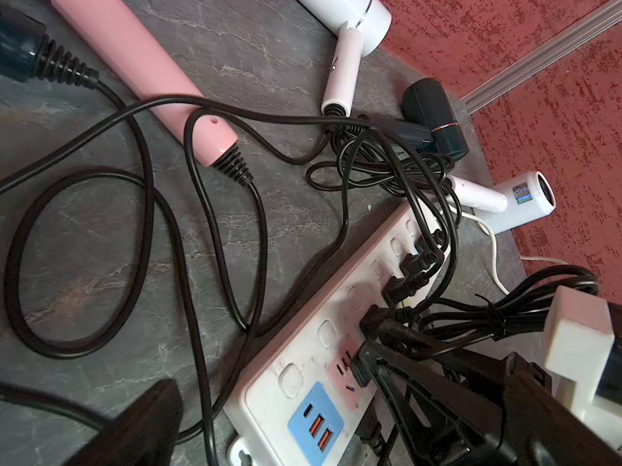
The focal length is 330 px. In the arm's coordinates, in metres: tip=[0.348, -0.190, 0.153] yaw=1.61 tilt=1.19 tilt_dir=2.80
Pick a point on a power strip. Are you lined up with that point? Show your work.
Power strip: at (294, 409)
Spot straight below the gripper: (166, 412)
Gap right in the image ≈ 0.064 m
Gap up in the image ≈ 0.001 m
Image right, in the arm's axes = (cos(yaw), sin(yaw)) = (cos(1.61), sin(1.61)) = (-0.039, 0.999)
Image up, in the arm's axes = (-sin(yaw), cos(yaw)) = (-0.999, -0.039)
Move = gap right × image right + gap up × image up = 0.064 × (-0.039, 0.999) + 0.001 × (-0.999, -0.039) = (-0.003, 0.064) m
Goal = tip + move = (0.348, -0.190) + (-0.003, 0.064) = (0.345, -0.126) m
Length of the move = √((-0.003)² + 0.064²) = 0.064 m
Lined up (within 0.02 m)? 0.064 ≥ 0.02, so no
